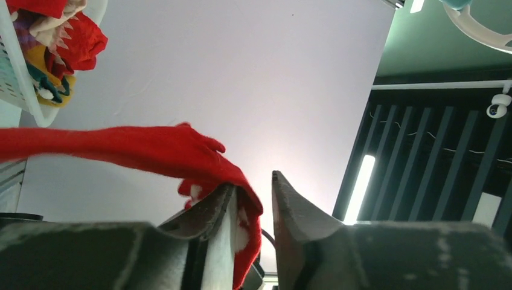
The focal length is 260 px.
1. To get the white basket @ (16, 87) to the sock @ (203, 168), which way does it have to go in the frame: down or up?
down
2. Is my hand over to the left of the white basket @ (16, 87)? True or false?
False.
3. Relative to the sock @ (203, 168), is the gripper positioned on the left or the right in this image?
right
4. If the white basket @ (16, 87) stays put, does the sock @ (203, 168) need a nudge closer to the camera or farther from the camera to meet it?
farther
